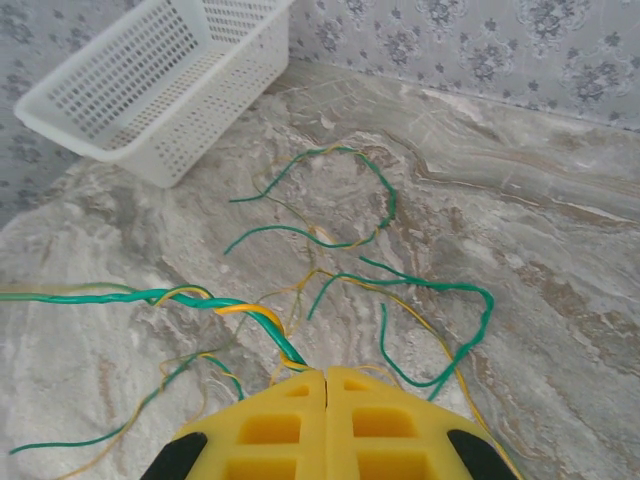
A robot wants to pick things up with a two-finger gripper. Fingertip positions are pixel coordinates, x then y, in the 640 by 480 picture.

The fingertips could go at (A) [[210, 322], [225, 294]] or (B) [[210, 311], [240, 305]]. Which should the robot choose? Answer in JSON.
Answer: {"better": "A", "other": "finger_hits_object"}

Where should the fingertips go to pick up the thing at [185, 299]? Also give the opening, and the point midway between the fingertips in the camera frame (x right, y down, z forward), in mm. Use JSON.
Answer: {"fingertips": [[218, 342], [242, 278]], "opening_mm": 58, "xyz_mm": [-76, 58, 329]}

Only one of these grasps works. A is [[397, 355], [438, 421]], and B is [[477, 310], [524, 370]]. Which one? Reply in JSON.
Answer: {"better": "A", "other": "misses"}

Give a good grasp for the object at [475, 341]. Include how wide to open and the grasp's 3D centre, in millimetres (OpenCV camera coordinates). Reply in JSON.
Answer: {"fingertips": [[438, 351], [463, 381]], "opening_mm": 30, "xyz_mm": [106, 103, 319]}

